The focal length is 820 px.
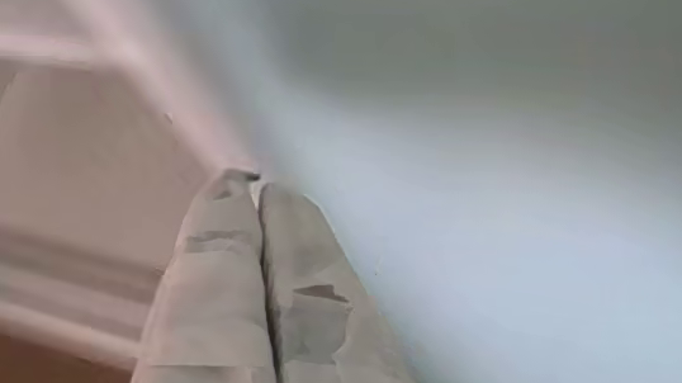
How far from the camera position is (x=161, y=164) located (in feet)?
3.086

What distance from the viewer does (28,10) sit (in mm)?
420

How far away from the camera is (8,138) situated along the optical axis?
0.999 metres

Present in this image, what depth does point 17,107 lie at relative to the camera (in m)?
1.017

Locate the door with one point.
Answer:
[566, 107]

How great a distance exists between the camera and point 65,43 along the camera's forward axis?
40.8cm

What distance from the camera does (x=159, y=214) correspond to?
914mm
